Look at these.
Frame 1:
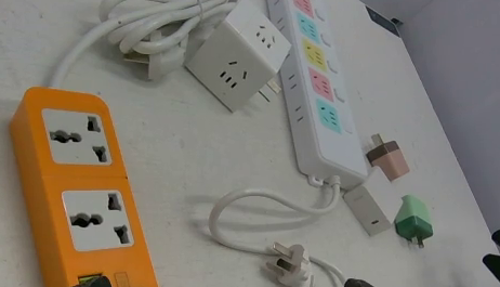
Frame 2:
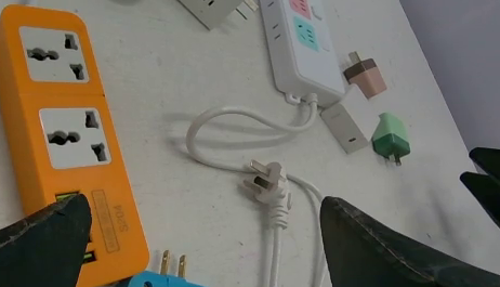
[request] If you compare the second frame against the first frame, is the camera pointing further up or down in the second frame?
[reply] down
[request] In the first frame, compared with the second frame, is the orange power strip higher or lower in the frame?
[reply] lower
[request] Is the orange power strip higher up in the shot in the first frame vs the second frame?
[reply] no
